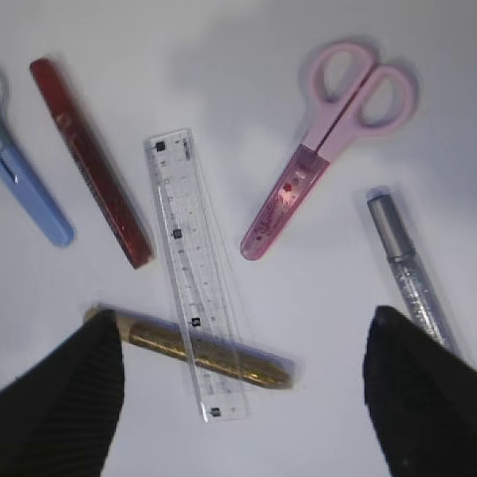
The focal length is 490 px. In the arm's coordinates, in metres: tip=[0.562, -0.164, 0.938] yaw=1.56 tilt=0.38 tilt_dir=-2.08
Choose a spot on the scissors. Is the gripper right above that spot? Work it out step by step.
Scissors: at (339, 124)
Spot straight below the gripper: (328, 204)
Error right in the image: about 0.004 m
Error up in the image: about 0.041 m
Image right, in the arm's axes = (cos(yaw), sin(yaw)) = (cos(1.56), sin(1.56)) = (0.011, 1.000)
Image up, in the arm's axes = (-sin(yaw), cos(yaw)) = (-1.000, 0.011)
Move = error right * image right + error up * image up = 0.004 * (0.011, 1.000) + 0.041 * (-1.000, 0.011) = (-0.041, 0.004) m
Target = tip + move = (0.562, -0.164) + (-0.041, 0.004) = (0.521, -0.160) m
Distance to move = sqrt((-0.041)^2 + 0.004^2) = 0.041 m
Lined up (within 0.02 m)? 0.041 >= 0.02, so no
